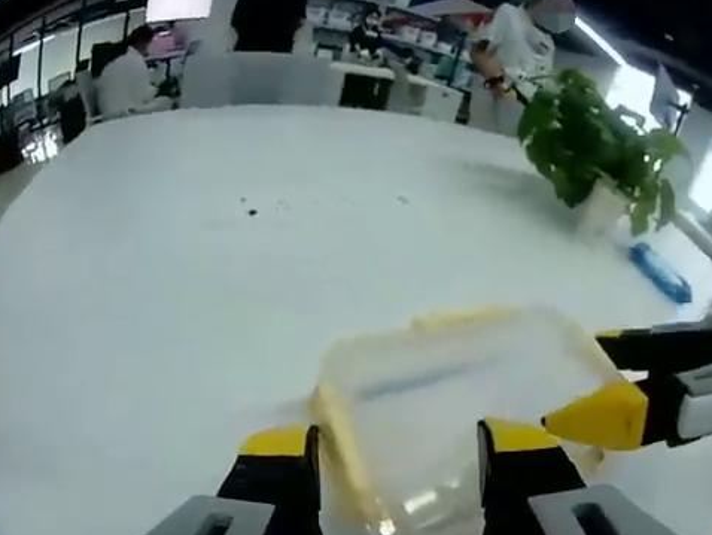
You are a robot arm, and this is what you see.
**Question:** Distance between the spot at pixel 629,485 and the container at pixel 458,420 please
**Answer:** ~18.0 centimeters

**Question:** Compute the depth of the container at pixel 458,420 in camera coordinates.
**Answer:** ~18.5 centimeters

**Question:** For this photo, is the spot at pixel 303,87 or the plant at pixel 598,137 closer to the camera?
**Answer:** the plant at pixel 598,137

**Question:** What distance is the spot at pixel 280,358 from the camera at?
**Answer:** ~21.3 centimeters

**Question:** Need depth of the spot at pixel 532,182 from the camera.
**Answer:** ~66.2 centimeters

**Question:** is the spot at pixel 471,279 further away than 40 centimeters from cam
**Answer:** no

